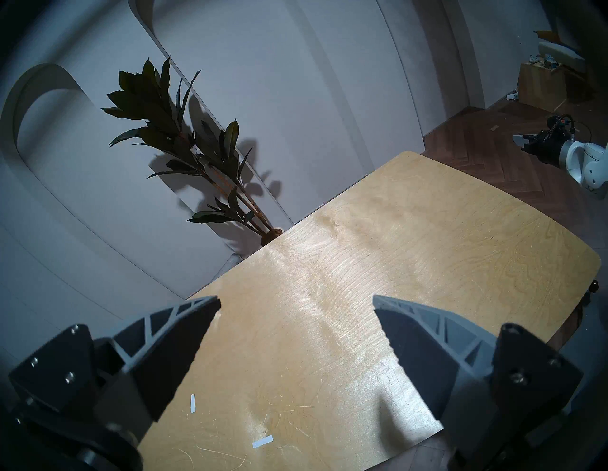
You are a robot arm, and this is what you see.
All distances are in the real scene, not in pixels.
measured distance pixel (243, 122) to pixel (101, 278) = 5.3 feet
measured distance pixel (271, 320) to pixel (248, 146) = 4.7 feet
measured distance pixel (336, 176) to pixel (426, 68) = 3.8 feet
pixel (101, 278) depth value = 5.2 feet
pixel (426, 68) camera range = 5.4 feet
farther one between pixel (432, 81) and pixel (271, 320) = pixel (432, 81)
